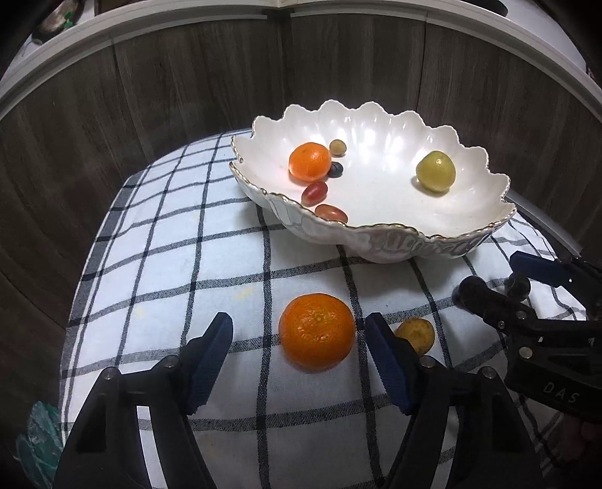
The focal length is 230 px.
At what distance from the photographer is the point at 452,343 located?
0.128 metres

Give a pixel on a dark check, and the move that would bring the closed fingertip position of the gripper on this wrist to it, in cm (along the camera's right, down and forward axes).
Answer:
(148, 253), offset (-14.6, -3.7, 6.3)

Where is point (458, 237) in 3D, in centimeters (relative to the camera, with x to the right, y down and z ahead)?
(9.2, -1.0, 10.9)

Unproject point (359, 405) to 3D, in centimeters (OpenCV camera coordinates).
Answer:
(3.6, 8.7, 11.1)

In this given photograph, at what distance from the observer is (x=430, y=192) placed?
22.8 cm

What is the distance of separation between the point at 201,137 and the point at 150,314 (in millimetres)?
443

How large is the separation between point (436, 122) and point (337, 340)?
51.7 centimetres

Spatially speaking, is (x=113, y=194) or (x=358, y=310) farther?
(x=113, y=194)

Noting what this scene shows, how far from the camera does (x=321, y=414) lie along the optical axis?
0.359 ft

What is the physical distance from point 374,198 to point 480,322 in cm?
15.6

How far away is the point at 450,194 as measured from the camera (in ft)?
0.715

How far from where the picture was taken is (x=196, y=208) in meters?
0.234

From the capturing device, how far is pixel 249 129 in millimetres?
379

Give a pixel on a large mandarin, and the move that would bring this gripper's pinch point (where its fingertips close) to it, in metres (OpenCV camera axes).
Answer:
(317, 331), offset (0.011, 0.004, -0.018)

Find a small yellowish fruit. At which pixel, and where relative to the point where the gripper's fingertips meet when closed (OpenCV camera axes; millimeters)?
[416,333], offset (70, 11, -12)

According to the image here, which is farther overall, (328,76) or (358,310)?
(328,76)

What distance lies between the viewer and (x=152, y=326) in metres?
0.146

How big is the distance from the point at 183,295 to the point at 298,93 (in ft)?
2.048

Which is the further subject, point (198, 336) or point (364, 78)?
point (364, 78)

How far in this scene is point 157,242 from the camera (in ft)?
0.664
